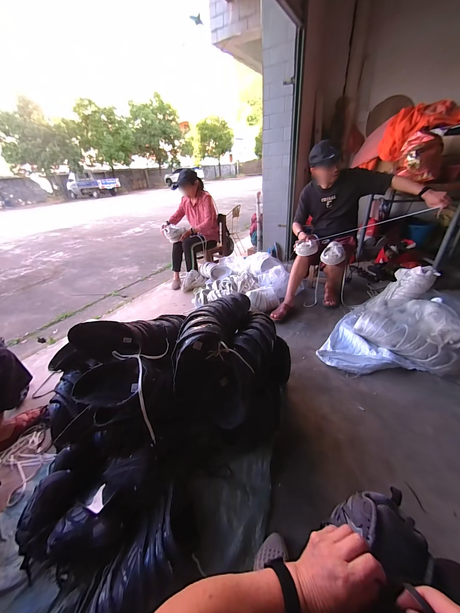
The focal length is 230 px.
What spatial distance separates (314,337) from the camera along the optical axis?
152.3 centimetres

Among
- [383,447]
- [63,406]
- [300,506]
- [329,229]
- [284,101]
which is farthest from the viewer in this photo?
[284,101]

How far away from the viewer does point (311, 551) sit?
1.127 feet

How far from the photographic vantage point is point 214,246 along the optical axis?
2737mm

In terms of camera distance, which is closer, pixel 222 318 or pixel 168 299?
pixel 222 318

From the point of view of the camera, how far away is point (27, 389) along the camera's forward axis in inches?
51.85

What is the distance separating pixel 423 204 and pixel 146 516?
83.72 inches

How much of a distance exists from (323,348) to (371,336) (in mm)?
285

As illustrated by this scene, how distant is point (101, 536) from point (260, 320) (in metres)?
0.79

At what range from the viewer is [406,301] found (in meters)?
1.49

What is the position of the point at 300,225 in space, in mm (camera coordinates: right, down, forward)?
(589, -682, 1920)

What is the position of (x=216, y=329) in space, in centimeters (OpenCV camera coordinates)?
(-4.5, 7.6, 74.4)

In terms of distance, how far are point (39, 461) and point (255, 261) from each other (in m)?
1.90

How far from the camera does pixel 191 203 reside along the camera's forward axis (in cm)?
243.1

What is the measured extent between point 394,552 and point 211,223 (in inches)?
99.30

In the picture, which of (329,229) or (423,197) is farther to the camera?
(329,229)

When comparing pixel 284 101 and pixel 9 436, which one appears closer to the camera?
pixel 9 436

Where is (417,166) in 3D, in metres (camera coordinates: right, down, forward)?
(1.485, -1.110, 1.811)

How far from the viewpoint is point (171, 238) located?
231.2 cm

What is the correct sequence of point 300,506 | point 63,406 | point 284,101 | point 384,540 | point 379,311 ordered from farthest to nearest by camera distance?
point 284,101
point 379,311
point 63,406
point 300,506
point 384,540

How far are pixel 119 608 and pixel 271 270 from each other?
5.899ft

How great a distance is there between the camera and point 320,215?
182.6 centimetres

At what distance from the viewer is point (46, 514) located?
660 millimetres
